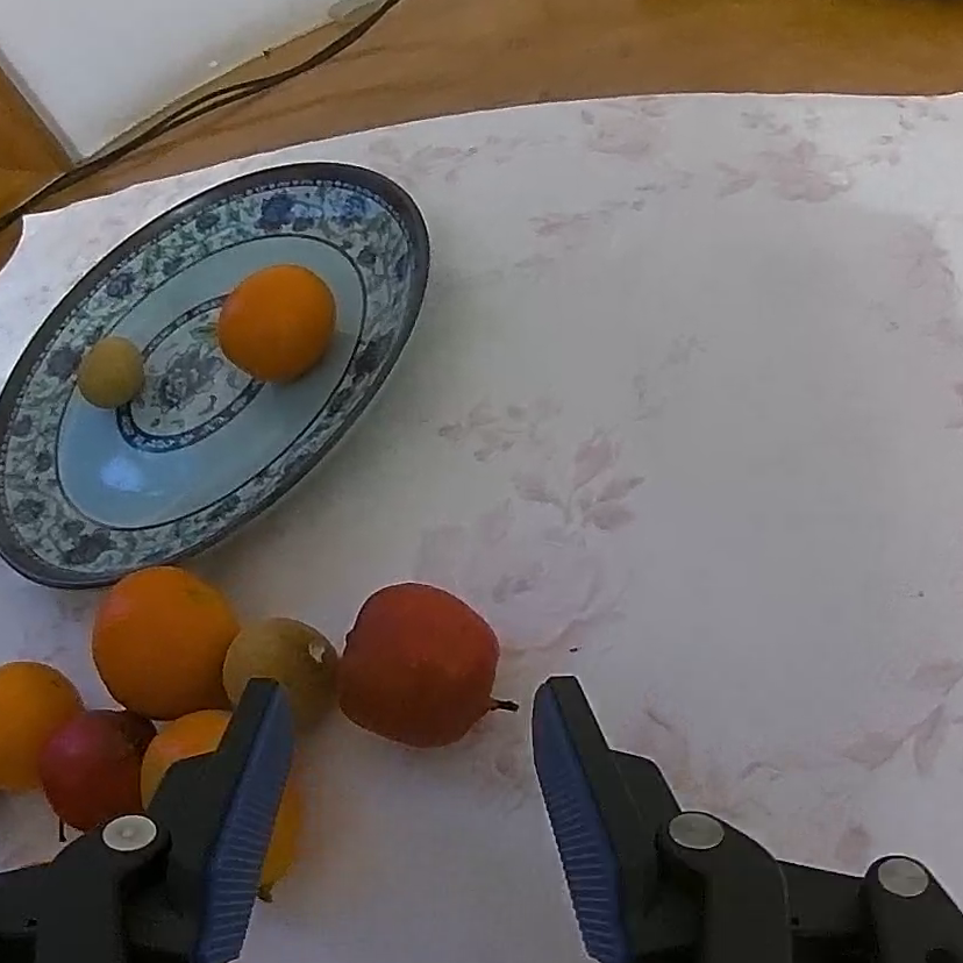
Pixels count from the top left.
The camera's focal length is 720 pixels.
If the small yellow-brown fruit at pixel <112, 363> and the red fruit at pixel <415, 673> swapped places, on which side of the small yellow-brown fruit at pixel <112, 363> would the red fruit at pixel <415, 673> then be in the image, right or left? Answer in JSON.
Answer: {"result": "left"}
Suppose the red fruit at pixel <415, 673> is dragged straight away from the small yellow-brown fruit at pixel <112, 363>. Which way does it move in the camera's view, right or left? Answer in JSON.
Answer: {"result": "right"}
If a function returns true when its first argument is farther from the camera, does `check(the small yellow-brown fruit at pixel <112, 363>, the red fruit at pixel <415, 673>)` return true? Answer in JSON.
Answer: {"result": "yes"}
